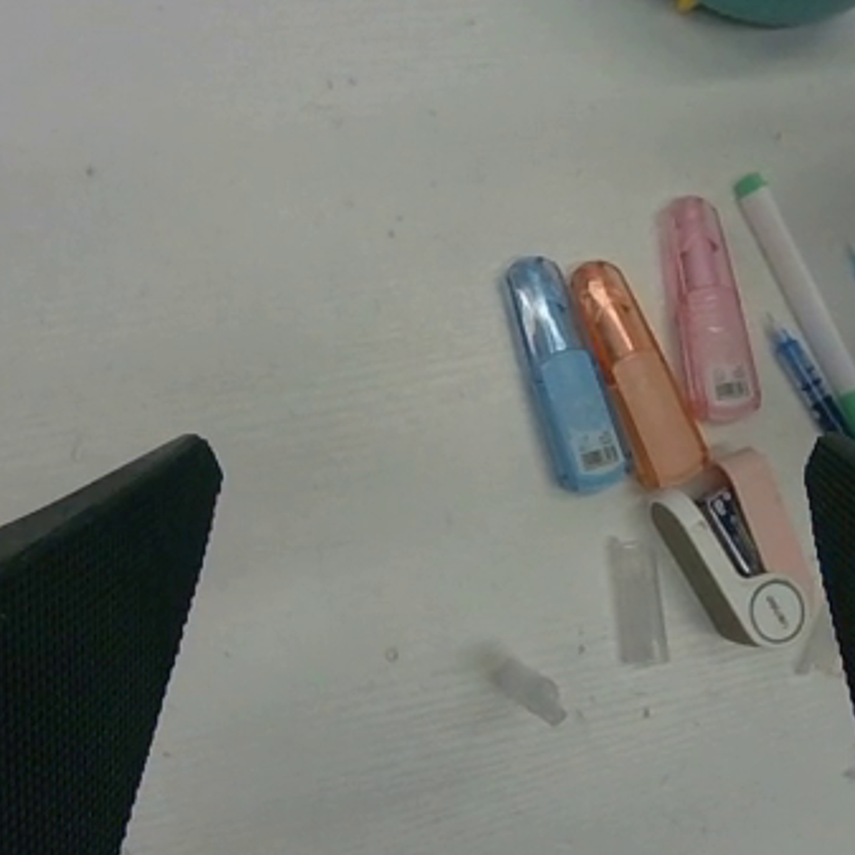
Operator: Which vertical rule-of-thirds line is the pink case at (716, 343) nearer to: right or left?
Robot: right
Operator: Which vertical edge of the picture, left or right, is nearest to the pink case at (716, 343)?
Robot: right
